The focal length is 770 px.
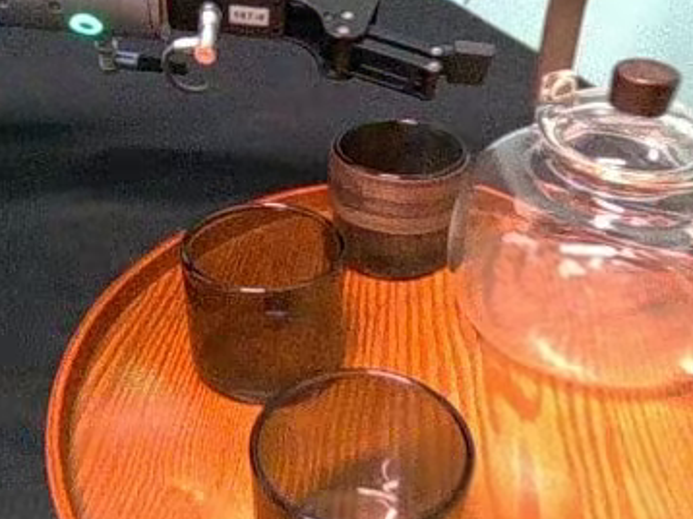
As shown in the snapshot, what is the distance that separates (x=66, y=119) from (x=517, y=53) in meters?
0.40

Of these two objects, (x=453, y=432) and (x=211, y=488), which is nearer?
(x=453, y=432)

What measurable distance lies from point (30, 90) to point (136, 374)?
1.211 feet

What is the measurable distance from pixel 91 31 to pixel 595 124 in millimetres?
229

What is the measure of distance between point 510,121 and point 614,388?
0.993ft

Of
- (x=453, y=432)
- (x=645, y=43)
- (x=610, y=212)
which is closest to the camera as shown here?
(x=453, y=432)

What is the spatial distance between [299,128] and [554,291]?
29.5 centimetres

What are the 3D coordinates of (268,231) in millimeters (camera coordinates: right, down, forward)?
(-34, -12, 339)

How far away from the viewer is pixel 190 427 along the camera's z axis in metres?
0.30

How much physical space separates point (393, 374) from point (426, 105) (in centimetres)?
39.9

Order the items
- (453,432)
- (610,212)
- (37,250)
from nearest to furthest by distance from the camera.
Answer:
1. (453,432)
2. (610,212)
3. (37,250)

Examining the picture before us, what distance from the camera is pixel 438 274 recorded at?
1.313 ft

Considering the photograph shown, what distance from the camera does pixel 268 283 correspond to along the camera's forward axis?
1.158ft

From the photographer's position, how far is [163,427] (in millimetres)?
300

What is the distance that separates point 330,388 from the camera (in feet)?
0.80

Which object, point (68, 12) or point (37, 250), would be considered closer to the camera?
point (68, 12)

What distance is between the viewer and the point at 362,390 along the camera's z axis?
24.8cm

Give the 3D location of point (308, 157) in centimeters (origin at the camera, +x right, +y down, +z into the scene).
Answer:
(-2.5, -6.6, 52.0)

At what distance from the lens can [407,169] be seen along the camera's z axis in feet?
1.39

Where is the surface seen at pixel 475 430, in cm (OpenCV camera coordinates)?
(5.2, 7.0, 30.4)

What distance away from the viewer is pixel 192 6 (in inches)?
14.25

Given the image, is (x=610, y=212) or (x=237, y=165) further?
(x=237, y=165)

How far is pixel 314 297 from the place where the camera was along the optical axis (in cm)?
29.4
